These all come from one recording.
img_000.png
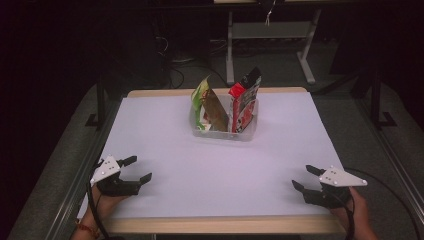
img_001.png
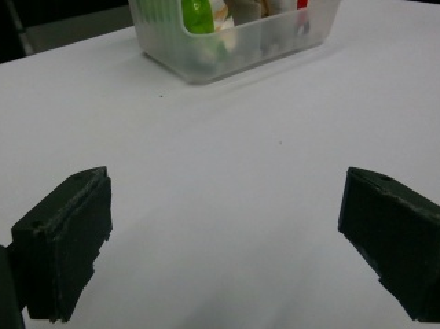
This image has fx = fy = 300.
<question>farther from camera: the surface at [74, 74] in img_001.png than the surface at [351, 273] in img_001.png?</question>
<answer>yes</answer>
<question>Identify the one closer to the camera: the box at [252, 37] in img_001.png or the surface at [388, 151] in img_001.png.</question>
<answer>surface at [388, 151] in img_001.png</answer>
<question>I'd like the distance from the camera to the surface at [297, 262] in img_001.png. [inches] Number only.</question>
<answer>6.3</answer>
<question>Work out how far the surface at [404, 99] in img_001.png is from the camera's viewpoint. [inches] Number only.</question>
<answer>11.4</answer>
